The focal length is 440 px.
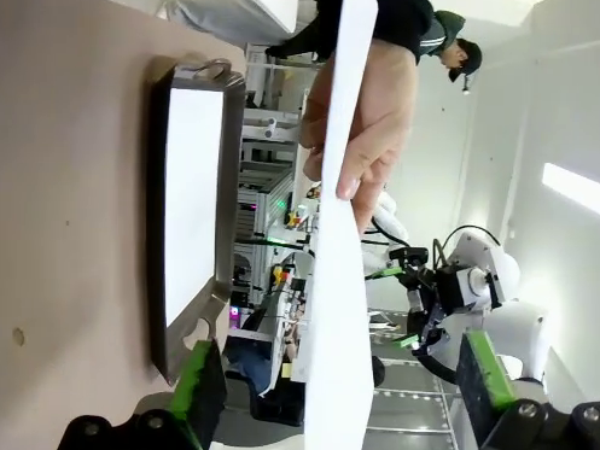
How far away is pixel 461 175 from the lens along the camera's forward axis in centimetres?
473.0

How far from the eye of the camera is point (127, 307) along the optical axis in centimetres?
43.1

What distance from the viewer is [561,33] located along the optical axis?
278.2 cm

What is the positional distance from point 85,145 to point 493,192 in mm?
4253

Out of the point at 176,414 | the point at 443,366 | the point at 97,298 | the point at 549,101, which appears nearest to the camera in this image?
the point at 176,414

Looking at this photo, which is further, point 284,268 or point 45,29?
point 284,268

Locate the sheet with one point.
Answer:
(338, 298)

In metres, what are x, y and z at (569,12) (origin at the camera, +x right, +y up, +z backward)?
(2.098, 1.649, -2.656)

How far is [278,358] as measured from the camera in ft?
7.639

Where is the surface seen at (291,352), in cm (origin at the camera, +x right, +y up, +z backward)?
(-5.1, -71.2, -235.7)

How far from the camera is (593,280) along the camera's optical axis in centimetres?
231.3

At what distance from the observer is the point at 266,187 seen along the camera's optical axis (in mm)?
2204

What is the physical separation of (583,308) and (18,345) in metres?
2.972

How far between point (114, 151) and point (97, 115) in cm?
4.5

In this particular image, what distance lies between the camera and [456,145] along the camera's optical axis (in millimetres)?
4672

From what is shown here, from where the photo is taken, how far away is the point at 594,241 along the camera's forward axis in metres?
2.339

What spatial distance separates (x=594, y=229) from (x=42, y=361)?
292.8 cm

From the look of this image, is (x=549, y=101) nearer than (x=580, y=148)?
No
